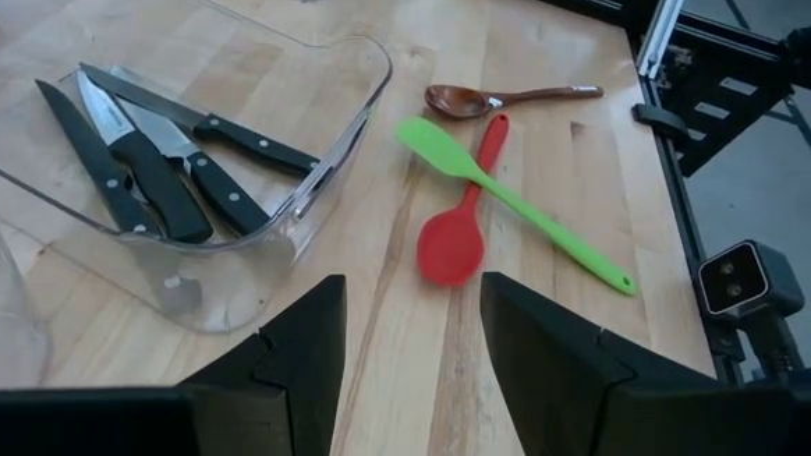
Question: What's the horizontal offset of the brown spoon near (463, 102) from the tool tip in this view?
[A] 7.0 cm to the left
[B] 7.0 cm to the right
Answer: B

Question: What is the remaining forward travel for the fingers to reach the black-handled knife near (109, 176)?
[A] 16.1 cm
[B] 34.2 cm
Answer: A

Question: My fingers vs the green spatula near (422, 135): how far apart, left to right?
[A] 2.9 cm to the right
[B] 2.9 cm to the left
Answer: A

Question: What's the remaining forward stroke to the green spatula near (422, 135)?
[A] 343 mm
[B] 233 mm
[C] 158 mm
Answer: B

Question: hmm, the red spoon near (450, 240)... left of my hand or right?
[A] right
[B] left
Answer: A

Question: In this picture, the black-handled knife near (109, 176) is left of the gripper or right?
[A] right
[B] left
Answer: B

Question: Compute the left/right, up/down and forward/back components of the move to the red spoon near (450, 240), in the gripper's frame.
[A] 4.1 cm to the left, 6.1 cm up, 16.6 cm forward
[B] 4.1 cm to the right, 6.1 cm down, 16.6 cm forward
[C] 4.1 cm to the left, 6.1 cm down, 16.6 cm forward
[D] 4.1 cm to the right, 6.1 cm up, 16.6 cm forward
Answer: B

